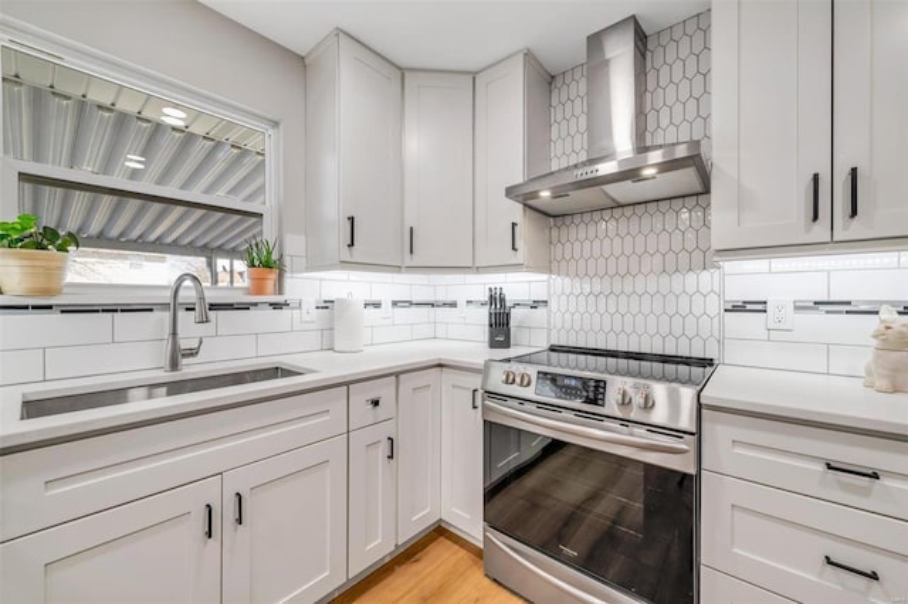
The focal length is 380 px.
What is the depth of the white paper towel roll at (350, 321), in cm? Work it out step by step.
Edges: (349, 297), (349, 352)
Physical size ≈ 30.4 cm
Apparent size = 352 - 297 = 55 px
Distance = focal length · physical size / apparent size = 380 · 30.4 / 55 = 210.0 cm
